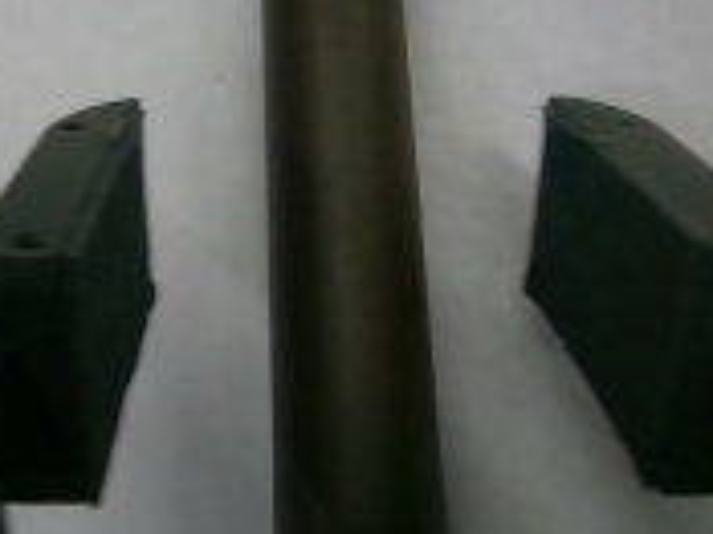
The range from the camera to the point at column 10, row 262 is 6.9cm.
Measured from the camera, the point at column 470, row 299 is 11.4cm away.
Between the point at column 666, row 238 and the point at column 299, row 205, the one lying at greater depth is the point at column 299, row 205.
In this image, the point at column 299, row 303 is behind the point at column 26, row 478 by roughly 2.6cm.
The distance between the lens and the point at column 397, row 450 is 10.2cm.
